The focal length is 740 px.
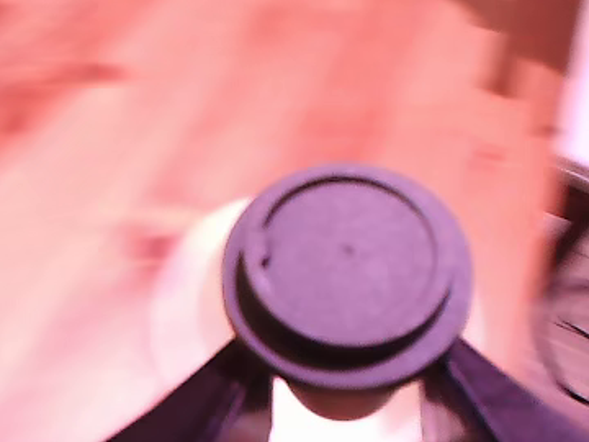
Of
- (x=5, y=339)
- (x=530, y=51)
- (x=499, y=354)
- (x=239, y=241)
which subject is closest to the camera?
(x=239, y=241)

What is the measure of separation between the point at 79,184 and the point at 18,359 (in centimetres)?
7.8

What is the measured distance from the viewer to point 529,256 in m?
0.33

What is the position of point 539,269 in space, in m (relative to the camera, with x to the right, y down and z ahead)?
(0.106, 0.021, 0.324)

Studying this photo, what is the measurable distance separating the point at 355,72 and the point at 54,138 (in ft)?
0.49

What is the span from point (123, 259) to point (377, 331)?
8.36 inches

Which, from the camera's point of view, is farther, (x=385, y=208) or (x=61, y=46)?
(x=61, y=46)

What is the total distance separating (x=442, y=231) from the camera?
10.4 cm

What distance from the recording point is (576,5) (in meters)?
0.44

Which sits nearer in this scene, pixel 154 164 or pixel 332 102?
pixel 154 164

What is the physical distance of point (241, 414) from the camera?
4.13 inches

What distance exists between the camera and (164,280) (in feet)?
0.95

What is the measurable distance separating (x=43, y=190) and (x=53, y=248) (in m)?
0.03

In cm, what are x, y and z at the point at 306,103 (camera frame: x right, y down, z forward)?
(0.6, -5.7, 35.8)

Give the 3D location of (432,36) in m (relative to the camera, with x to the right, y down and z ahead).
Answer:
(0.076, -0.102, 0.403)

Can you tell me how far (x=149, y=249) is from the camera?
297mm

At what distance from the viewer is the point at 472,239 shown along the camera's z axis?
32.7cm

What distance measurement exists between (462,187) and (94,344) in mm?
176

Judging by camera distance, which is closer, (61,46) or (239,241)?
(239,241)

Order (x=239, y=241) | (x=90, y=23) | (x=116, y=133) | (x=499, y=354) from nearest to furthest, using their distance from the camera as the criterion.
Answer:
(x=239, y=241)
(x=499, y=354)
(x=116, y=133)
(x=90, y=23)

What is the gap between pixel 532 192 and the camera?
1.144 feet

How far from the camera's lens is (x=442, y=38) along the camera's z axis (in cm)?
40.5
